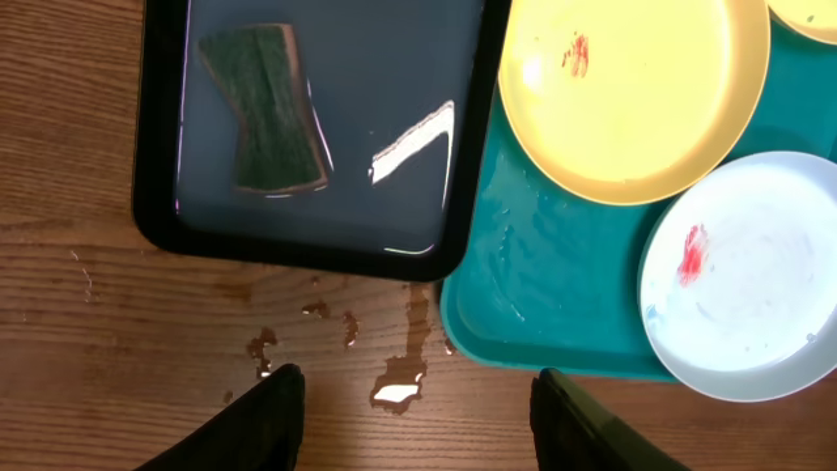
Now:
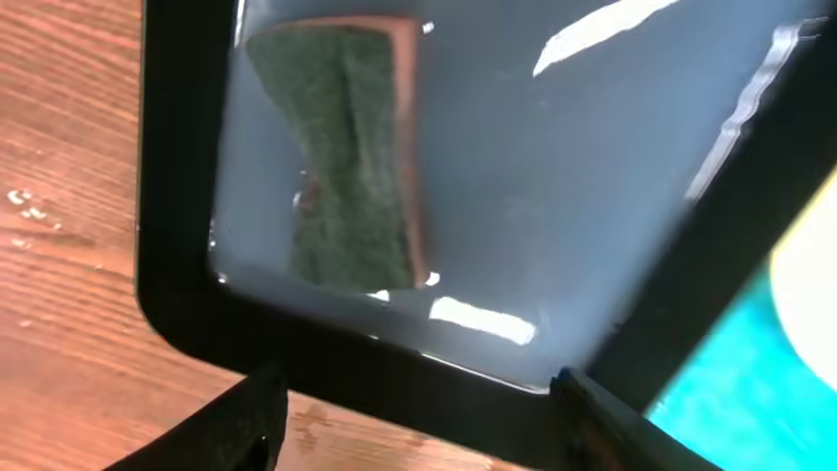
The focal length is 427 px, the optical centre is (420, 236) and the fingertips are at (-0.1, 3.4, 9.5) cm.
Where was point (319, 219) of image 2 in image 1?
[254, 141]
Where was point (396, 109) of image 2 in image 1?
[290, 70]
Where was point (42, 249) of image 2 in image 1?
[23, 238]
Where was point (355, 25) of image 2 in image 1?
[260, 26]
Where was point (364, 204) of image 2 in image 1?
[281, 128]
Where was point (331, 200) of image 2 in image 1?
[260, 123]
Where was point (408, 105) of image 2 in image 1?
[296, 69]
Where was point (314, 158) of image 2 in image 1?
[246, 101]
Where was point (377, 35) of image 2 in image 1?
[274, 27]
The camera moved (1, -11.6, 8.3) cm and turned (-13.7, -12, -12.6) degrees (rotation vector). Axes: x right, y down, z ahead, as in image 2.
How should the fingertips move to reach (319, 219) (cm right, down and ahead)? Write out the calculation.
Same point in image 1: (254, 141)
Lens distortion: small
With the camera's turn undone = (254, 141) rotated by (13.7, 12, 12.6) degrees = (376, 8)
Disparity in y = 8 - 219 = -211 px
Pixels from centre = 8 - 236 = -228 px
Depth = (focal length * move down - pixels from centre * move ahead) / disparity = (427 * (-11.6) - (-228) * 8.3) / (-211) = (-4953.2 - (-1892.4)) / (-211) = -3060.8 / (-211) = 14.5 cm
Right of the camera = (x - centre x) * depth / focal length = (319 - 420) * 14.5 / 427 = -3.4 cm
Down from the camera = (y - centre y) * depth / focal length = (219 - 236) * 14.5 / 427 = -0.6 cm
From the fingertips = (right, down, depth) - fingertips = (-3.4, -0.6, 14.5) - (-0.1, 3.4, 9.5) = (-3.3, -4.0, 5.0) cm
Between the fingers? no
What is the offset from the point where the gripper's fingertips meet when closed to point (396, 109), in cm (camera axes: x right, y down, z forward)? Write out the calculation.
Same point in image 1: (290, 70)
Lens distortion: small
With the camera's turn undone = (290, 70) rotated by (13.7, 12, 12.6) degrees = (426, -72)
Disparity in y = -72 - 109 = -181 px
Pixels from centre = -72 - 236 = -308 px
Depth = (focal length * move down - pixels from centre * move ahead) / disparity = (427 * (-11.6) - (-308) * 8.3) / (-181) = (-4953.2 - (-2556.4)) / (-181) = -2396.8 / (-181) = 13.2 cm
Right of the camera = (x - centre x) * depth / focal length = (396 - 420) * 13.2 / 427 = -0.7 cm
Down from the camera = (y - centre y) * depth / focal length = (109 - 236) * 13.2 / 427 = -3.9 cm
From the fingertips = (right, down, depth) - fingertips = (-0.7, -3.9, 13.2) - (-0.1, 3.4, 9.5) = (-0.6, -7.3, 3.7) cm
Between the fingers? no
